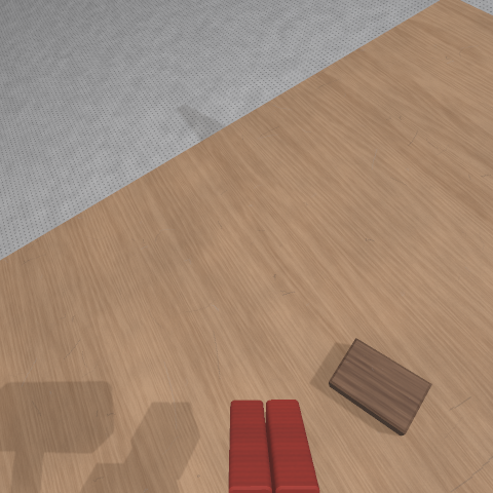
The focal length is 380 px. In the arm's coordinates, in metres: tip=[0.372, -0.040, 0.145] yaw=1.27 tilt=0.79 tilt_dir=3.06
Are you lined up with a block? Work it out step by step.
Block: pixel (380, 386)
Where the gripper would land if it went straight down: (294, 442)
Offset right in the picture ≈ 0.047 m
Offset up in the picture ≈ 0.024 m
Picture right, in the arm's axes = (cos(yaw), sin(yaw)) = (cos(1.27), sin(1.27)) = (0.296, 0.955)
Picture up, in the arm's axes = (-sin(yaw), cos(yaw)) = (-0.955, 0.296)
Move = offset right × picture right + offset up × picture up = 0.047 × (0.296, 0.955) + 0.024 × (-0.955, 0.296) = (-0.009, 0.052) m
New position = tip + move = (0.372, -0.040) + (-0.009, 0.052) = (0.363, 0.012) m
Distance to move = √((-0.009)² + 0.052²) = 0.053 m
Lined up (within 0.02 m)? 0.053 ≥ 0.02, so no
